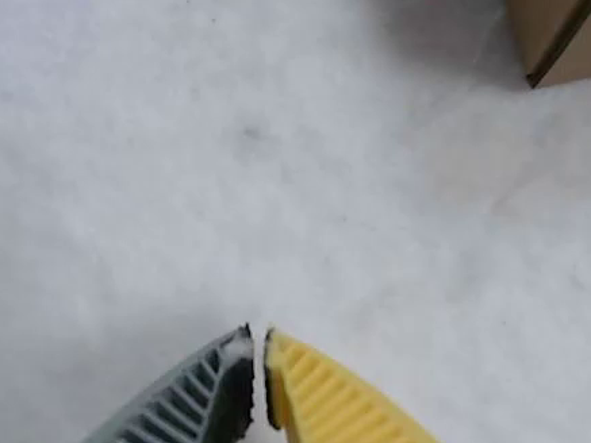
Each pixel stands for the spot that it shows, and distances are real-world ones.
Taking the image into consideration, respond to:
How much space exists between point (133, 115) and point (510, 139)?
0.107 m

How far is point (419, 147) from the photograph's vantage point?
0.559 feet

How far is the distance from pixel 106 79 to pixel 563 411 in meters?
0.155

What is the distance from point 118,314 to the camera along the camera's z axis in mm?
168

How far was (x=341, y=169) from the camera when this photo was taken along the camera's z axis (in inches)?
6.73

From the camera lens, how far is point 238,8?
0.599ft

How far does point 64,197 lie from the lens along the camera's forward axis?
6.94 inches

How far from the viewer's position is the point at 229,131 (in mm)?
177

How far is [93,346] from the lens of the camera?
167 mm

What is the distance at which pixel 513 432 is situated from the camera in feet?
0.497

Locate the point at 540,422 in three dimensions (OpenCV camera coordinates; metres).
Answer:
(0.061, 0.050, 0.152)

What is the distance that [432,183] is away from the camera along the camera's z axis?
0.168m

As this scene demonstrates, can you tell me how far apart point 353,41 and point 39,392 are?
0.132 metres

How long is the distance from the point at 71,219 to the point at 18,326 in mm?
33

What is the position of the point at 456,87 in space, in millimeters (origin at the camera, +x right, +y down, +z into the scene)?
(45, -38, 172)

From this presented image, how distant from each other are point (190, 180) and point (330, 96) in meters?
0.047

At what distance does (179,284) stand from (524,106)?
0.107m

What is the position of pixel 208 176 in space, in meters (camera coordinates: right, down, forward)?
(-0.025, -0.013, 0.174)
